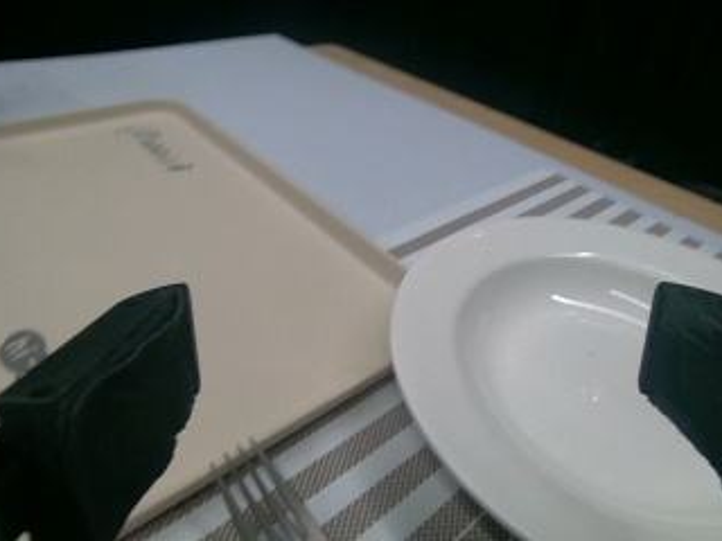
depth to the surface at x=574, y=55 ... 1489 mm
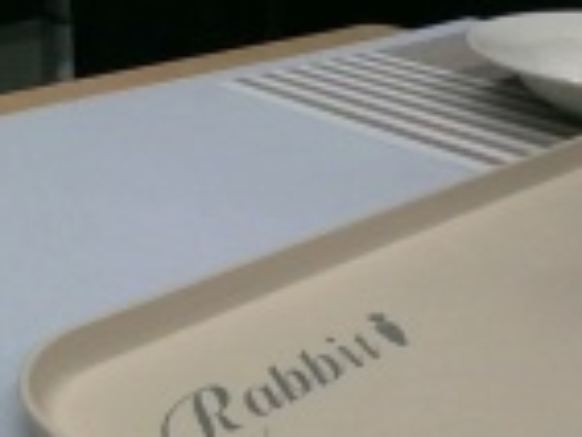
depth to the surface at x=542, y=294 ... 340 mm
